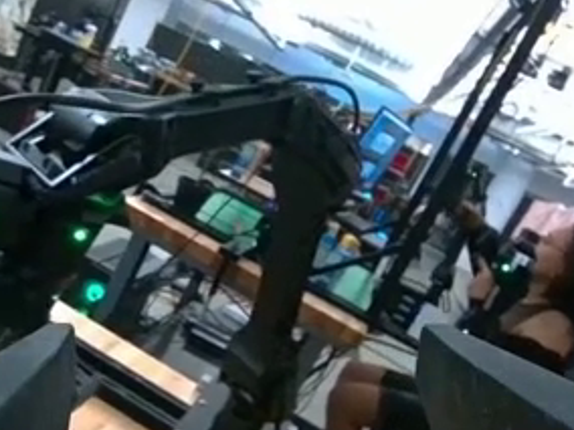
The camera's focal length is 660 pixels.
Operator: What distance is the seated person from the camera at? (in metres) Round it.
Robot: It's 1.8 m away.
Operator: Tell me the distance from the viewpoint to pixel column 374, row 130. (in metres) Round it.
Robot: I'd estimate 3.2 m.
Operator: Estimate, in the real 3D scene, the distance from pixel column 425, row 299 to pixel column 118, row 420. (in metres) Round it.
Robot: Approximately 2.0 m.
